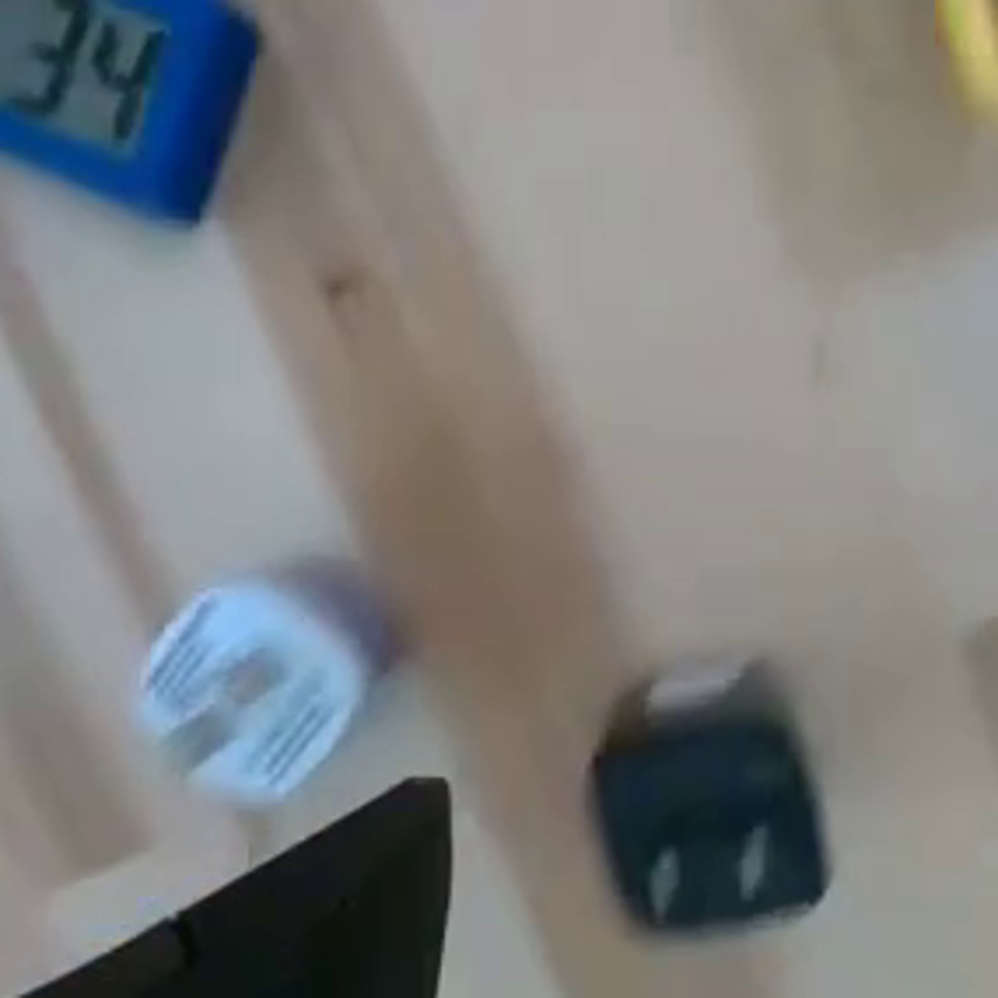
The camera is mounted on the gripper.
> If this photo were flipped top-to-bottom, would the black plug be to the right or left of the blue clock?
right
> Which way, right or left, should you tell someone standing in front of the camera and facing it to turn so the blue clock is straight ahead?
right
> If a robot asked for the item further left, in the camera's view, chose wrongly, which did it take, the black plug or the white knob?
the black plug
> Is the pixel column number of the white knob lower than that of the image's centre column?
yes
